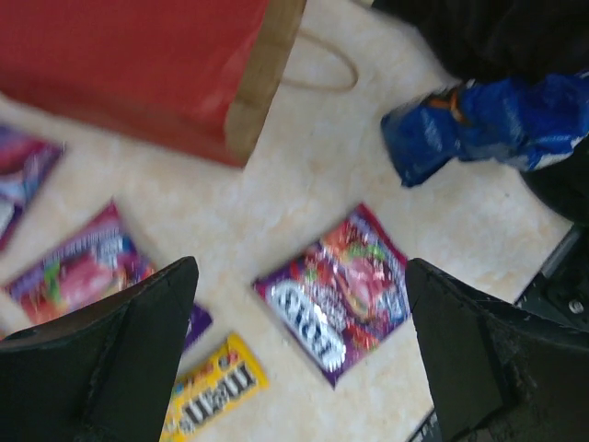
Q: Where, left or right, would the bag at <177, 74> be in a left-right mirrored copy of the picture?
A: right
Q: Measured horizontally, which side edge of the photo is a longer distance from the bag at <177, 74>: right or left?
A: right
